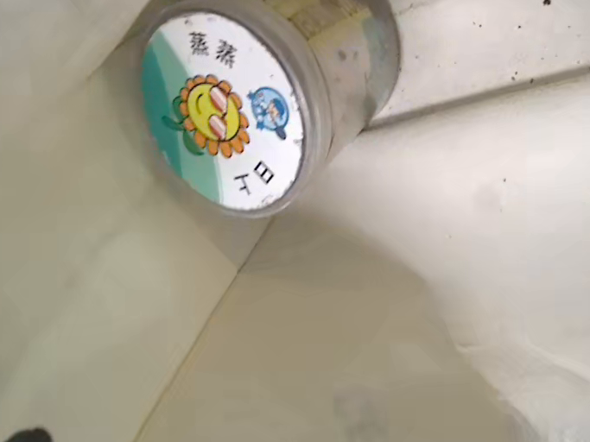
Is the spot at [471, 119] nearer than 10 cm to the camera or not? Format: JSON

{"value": false}

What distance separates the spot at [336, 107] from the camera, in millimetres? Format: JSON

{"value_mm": 214}

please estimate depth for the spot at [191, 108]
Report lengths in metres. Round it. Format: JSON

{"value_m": 0.22}

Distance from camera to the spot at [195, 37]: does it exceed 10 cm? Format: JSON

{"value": true}

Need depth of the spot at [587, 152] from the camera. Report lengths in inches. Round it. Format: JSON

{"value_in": 8}

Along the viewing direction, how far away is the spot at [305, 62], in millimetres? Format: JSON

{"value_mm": 199}

